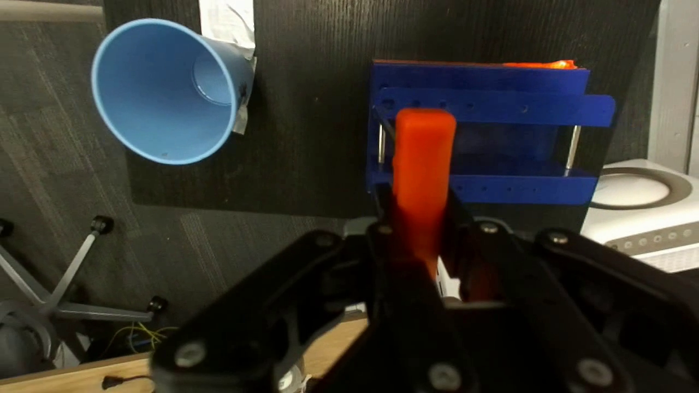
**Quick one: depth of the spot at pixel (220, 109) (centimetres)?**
About 36.6 cm from the camera.

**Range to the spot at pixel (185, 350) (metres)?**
Approximately 0.078 m.

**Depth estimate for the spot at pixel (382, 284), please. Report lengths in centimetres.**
Depth: 9.4 cm.

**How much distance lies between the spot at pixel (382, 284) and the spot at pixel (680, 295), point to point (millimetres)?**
They're about 73 mm apart.

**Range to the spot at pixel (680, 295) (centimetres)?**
Depth: 9.8 cm.

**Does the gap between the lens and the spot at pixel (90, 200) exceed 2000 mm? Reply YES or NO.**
NO

